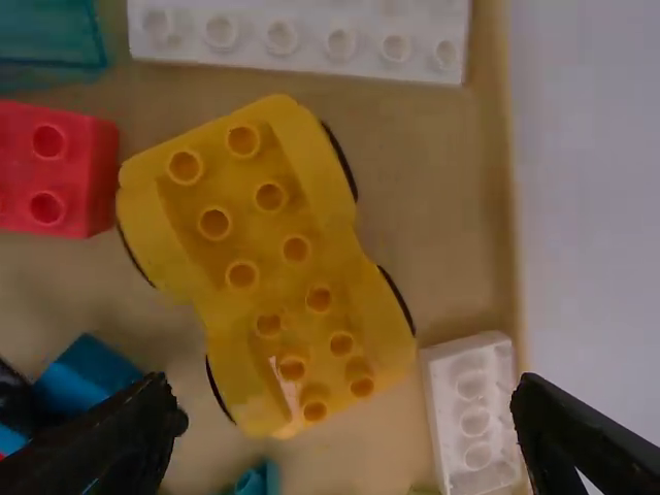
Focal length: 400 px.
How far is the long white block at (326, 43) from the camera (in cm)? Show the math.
Actual size ≈ 9.8 cm
Edges: (129, 43), (466, 43)
Size in the image = 466 - 129 = 337 px
Depth = focal length * actual size / size in the image = 400 * 9.8 / 337 = 11.6 cm
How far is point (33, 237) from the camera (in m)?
0.12
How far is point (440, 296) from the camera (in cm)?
15.0
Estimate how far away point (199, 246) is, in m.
0.11
